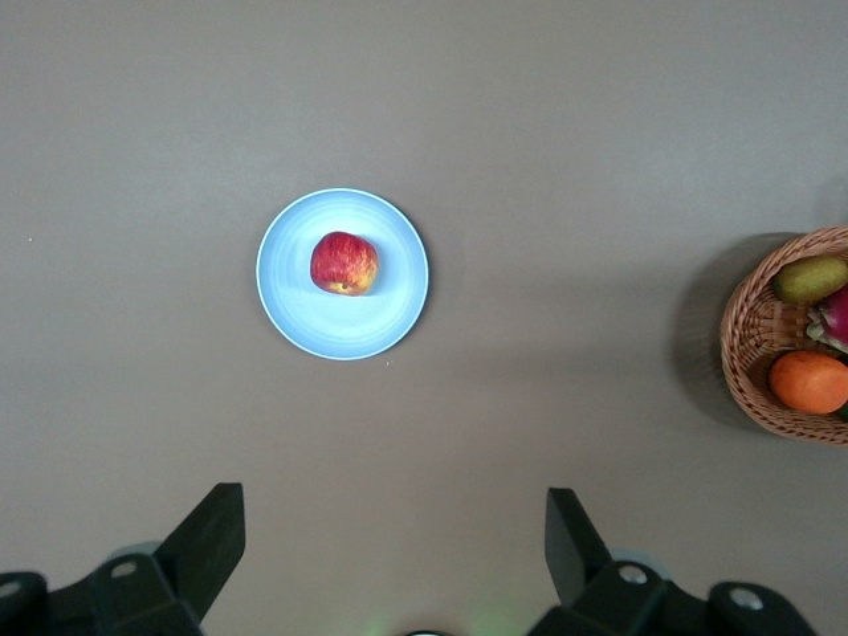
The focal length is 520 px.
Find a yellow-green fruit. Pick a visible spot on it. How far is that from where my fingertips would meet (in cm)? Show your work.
Where the fingertips would meet: pixel (395, 517), depth ≈ 16.4 cm
Yellow-green fruit: pixel (804, 281), depth ≈ 55.0 cm
Ahead = object depth − fingertip depth = 55.0 − 16.4 = 38.6 cm
Right of the fingertips ≈ 41.7 cm
Down from the fingertips ≈ -10.8 cm
Straight-line distance = √(ahead² + right² + down²) = √(38.6² + 41.7² + (-10.8)²) = 57.8 cm
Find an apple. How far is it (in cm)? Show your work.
Pixel: (346, 264)
Opposite edges: (312, 257), (377, 270)
Span in pixels = √((377 − 312)² + (270 − 257)²) = 66 px
Physical span ≈ 7.0 cm
Distance = focal length × physical span ÷ span in pixels = 520 × 7.0 ÷ 66 = 55.2 cm
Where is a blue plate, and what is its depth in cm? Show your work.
Pixel: (331, 325)
Opposite edges: (342, 188), (342, 359)
Span in pixels = 359 − 188 = 171 px
Physical span ≈ 19.8 cm
Distance = focal length × physical span ÷ span in pixels = 520 × 19.8 ÷ 171 = 60.2 cm
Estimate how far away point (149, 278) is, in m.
0.62
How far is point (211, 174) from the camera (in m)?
0.60
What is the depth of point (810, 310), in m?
0.59
